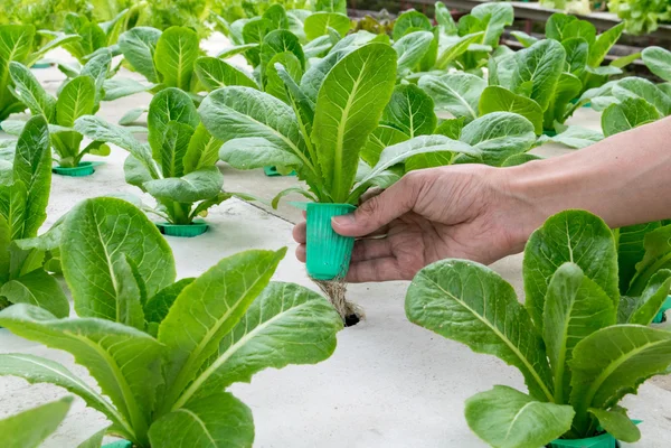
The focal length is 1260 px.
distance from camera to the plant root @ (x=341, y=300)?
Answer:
around 0.972 m
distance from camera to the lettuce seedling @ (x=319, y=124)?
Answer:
around 0.921 m
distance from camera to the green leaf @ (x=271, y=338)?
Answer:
around 0.785 m
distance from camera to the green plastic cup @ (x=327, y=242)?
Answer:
around 0.955 m
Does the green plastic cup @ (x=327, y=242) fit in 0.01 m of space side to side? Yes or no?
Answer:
no
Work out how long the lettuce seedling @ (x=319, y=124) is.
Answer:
around 0.200 m
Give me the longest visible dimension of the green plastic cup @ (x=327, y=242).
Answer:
around 0.057 m
